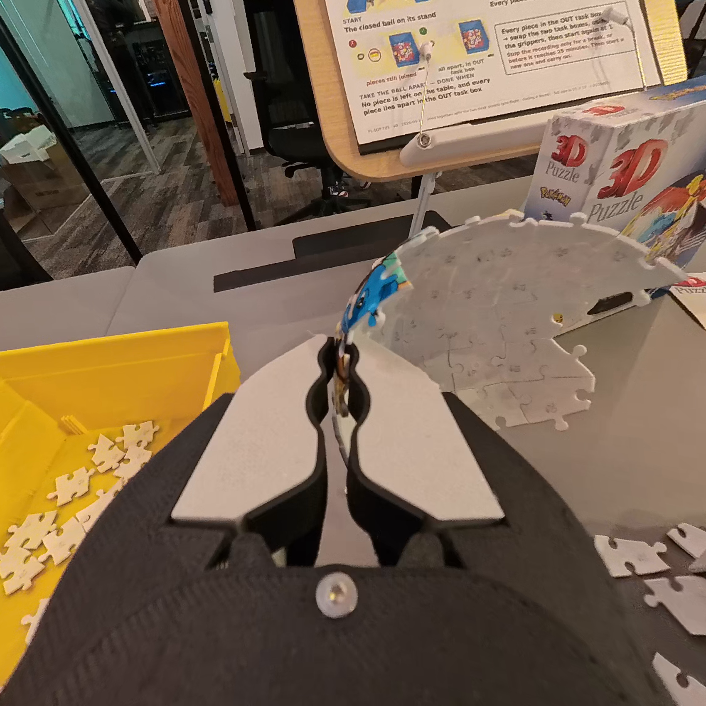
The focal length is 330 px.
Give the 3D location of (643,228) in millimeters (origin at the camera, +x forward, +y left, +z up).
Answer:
(296, -243, 103)

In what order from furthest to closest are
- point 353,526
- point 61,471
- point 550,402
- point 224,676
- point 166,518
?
point 61,471 > point 353,526 > point 550,402 > point 166,518 > point 224,676

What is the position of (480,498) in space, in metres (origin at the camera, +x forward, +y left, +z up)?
(0.067, -0.025, -0.029)

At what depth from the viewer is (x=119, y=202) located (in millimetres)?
2912

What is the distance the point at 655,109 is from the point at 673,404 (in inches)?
8.76

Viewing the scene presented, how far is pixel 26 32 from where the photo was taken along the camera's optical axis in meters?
4.102

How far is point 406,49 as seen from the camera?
0.303m

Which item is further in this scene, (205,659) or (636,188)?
(636,188)

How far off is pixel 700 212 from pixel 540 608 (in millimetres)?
413

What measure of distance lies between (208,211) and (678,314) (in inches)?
111.08

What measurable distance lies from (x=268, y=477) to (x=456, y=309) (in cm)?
12.5

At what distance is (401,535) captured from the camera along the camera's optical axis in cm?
6.7

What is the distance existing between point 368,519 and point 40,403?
1.191 feet

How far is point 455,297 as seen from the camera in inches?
6.28

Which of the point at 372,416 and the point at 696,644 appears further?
the point at 696,644

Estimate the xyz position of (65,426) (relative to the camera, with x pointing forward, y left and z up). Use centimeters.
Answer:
(31.2, 28.0, -7.3)

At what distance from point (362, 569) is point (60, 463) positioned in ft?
1.226

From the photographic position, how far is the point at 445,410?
89 millimetres

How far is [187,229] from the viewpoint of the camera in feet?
7.717

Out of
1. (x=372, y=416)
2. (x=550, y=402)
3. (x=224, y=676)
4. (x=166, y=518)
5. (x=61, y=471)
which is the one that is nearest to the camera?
(x=224, y=676)

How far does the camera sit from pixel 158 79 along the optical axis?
485.8cm

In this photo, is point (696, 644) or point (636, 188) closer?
point (696, 644)

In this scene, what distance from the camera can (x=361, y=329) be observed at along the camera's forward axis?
0.390 ft
